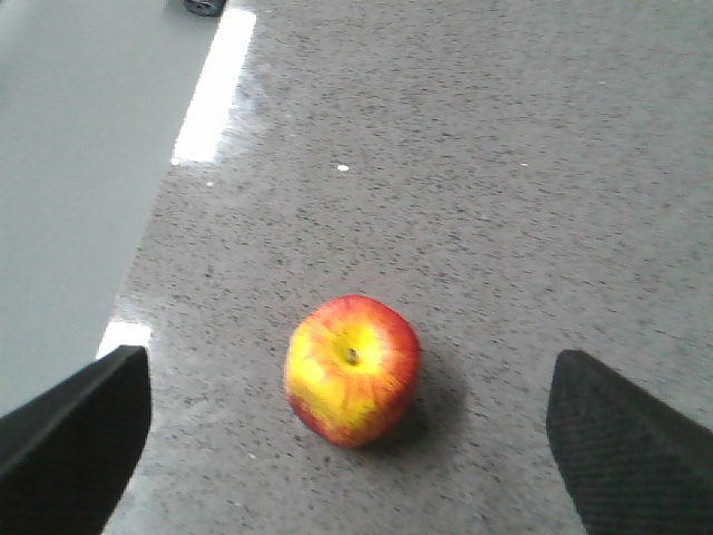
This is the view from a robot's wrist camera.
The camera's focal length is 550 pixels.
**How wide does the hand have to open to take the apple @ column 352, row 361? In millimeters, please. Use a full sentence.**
The real width of the apple @ column 352, row 361 is roughly 71 mm.

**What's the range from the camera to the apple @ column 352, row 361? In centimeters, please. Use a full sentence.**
Looking through the camera, the apple @ column 352, row 361 is about 26.5 cm away.

